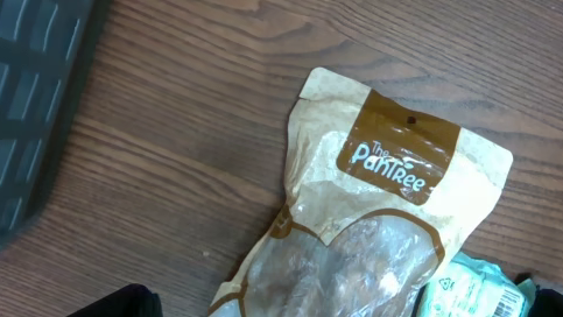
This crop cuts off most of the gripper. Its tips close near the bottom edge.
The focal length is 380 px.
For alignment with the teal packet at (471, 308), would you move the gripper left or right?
right
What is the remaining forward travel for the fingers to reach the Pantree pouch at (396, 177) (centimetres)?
around 15.4 cm
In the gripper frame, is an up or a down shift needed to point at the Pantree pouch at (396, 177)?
down
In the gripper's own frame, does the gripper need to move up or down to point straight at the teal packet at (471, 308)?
down
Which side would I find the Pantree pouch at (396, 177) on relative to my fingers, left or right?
right
